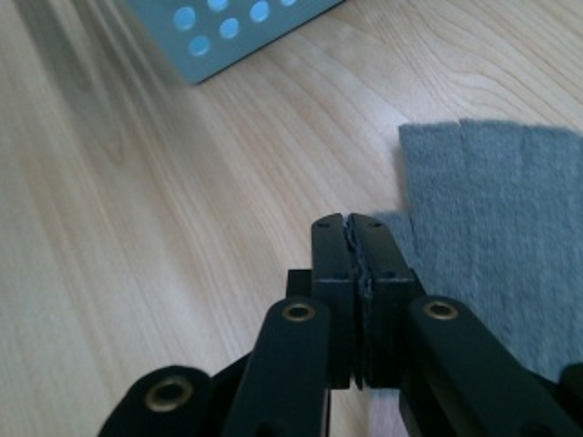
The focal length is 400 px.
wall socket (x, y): Not visible
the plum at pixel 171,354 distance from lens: No plum in this image
